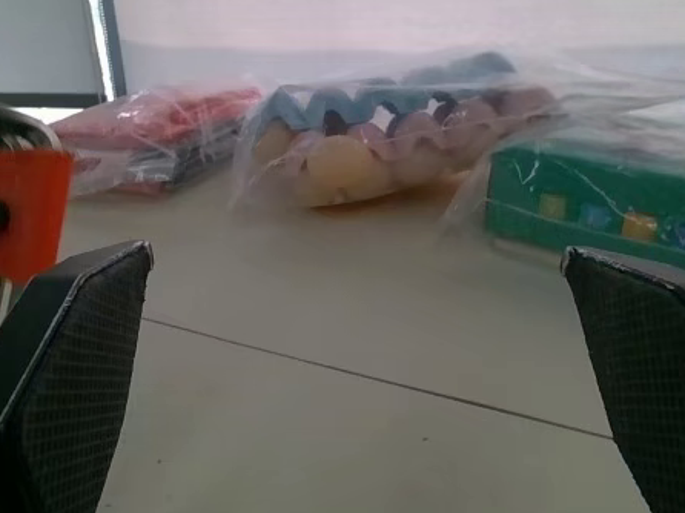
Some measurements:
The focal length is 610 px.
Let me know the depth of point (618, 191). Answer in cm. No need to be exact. I'd say 40 cm.
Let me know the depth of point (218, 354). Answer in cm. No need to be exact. I'd say 33 cm.
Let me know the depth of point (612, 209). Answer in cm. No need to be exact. I'd say 41 cm.
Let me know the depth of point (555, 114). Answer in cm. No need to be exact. I'd say 46 cm.
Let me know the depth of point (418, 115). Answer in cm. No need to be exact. I'd say 48 cm.
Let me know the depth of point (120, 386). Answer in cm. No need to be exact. I'd say 8 cm.
